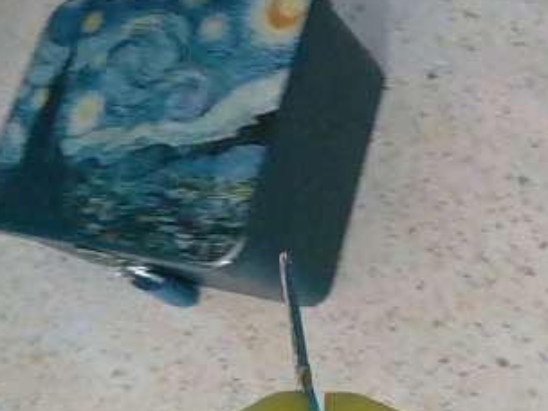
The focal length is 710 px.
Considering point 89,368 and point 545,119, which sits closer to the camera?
point 545,119

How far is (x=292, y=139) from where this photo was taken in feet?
0.910

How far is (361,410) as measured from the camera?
0.281ft

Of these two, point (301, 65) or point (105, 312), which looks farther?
point (105, 312)

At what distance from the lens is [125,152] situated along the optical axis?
312mm

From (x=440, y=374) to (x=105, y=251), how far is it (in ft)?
0.481

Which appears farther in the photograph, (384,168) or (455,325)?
(384,168)

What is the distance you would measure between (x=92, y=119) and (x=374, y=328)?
0.160m

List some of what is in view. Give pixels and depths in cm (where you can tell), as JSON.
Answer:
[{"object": "padlock", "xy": [161, 283], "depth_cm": 34.2}, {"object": "starry-night box", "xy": [166, 128], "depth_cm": 30.3}, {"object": "key", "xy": [300, 334]}]

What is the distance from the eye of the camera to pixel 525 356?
0.264 metres

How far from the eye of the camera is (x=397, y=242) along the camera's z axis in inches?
12.17

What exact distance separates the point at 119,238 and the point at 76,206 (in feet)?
0.118

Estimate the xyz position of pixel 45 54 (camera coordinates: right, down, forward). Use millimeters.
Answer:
(-120, -79, 373)

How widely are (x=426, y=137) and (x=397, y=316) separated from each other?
0.082m

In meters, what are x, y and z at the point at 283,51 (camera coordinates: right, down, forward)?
(0.004, -0.062, 0.281)

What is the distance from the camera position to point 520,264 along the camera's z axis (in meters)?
0.276

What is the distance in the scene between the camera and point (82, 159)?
0.327 meters

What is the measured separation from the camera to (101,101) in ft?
1.097
